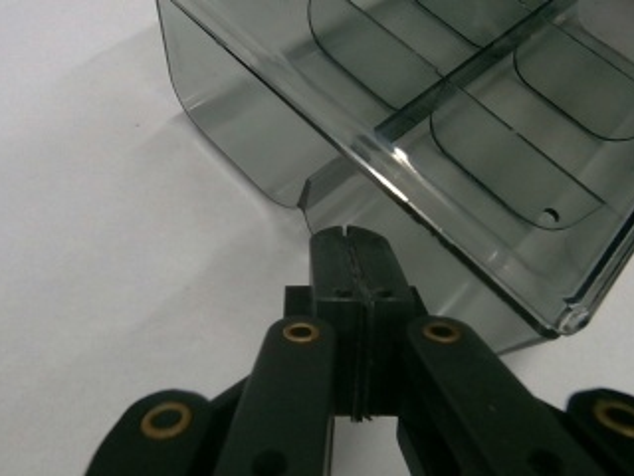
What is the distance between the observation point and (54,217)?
0.388 ft

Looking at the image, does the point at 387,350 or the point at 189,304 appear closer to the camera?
the point at 387,350

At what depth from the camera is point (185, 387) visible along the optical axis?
0.345ft

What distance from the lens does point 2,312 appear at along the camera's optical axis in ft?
0.34

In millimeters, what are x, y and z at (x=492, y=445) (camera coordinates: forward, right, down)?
(48, 19, 23)

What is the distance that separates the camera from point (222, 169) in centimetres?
13.5

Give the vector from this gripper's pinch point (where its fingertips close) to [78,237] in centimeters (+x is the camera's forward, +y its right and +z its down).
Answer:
(0.3, -7.2, -0.8)

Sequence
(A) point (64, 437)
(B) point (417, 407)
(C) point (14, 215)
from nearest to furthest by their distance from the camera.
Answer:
(B) point (417, 407)
(A) point (64, 437)
(C) point (14, 215)

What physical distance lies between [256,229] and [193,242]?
0.02 metres

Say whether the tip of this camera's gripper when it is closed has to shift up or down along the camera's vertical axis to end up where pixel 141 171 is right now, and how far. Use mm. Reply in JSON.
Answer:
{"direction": "up", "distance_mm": 28}

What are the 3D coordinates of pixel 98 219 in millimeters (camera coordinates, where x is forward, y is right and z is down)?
(120, -63, -5)

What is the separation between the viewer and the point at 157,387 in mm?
104

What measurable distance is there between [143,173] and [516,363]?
0.12 meters

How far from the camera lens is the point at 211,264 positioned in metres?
0.12

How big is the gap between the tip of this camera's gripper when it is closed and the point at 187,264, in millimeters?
42

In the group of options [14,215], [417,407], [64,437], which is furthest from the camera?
[14,215]

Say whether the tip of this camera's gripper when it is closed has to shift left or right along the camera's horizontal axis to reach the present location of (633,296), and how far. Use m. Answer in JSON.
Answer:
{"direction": "right", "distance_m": 0.097}

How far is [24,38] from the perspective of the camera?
0.474 feet

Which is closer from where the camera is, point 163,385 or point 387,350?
point 387,350

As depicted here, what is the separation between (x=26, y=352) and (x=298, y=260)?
7.3 centimetres

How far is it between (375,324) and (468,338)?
0.01 meters

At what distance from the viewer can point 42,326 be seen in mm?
105

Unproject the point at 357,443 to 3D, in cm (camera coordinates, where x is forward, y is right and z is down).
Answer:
(10.7, 1.0, 5.1)

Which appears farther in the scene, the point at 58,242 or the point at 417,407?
the point at 58,242

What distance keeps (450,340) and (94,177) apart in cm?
11.1

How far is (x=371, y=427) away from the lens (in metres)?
0.11

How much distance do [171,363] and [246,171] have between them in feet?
0.20
